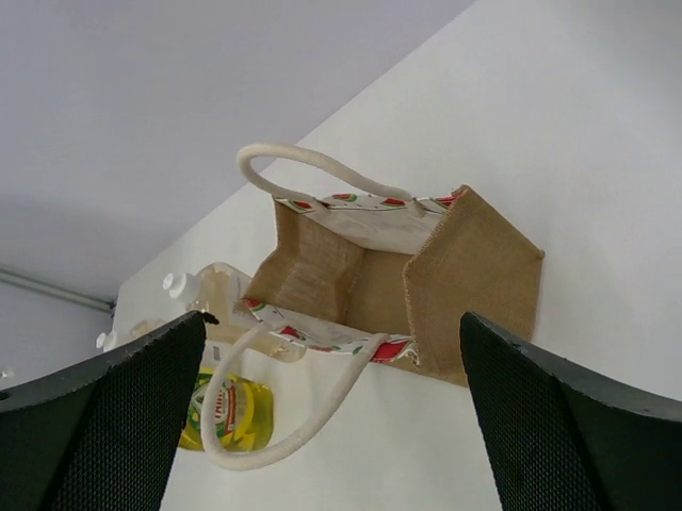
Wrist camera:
Estimate the distance from the camera to the surface at (354, 295). Answer in a sentence.
Answer:
In this image, the depth of the surface at (354, 295) is roughly 51 cm.
Is the camera closer to the surface at (454, 350) than to the surface at (590, 468)? True or false?
Answer:
false
How far does the surface at (508, 310) lie from the point of view of this shot? Answer in a sentence.
Answer:
The distance between the lens and the surface at (508, 310) is 35 cm.
Taking depth into account, what's the distance between the surface at (508, 310) and the surface at (454, 350)? Reply in plain English.
Answer:
Straight-line distance, the surface at (508, 310) to the surface at (454, 350): 9 cm.
From the camera's point of view, which is nearer: the surface at (133, 88) or the surface at (34, 204)? Answer in a sentence.
Answer:
Looking at the surface at (133, 88) and the surface at (34, 204), the camera sits closer to the surface at (133, 88).
how far away is the surface at (253, 97) from the camera in this shot
Answer in a sentence.
Answer:
Judging by eye, the surface at (253, 97) is 66 cm from the camera.
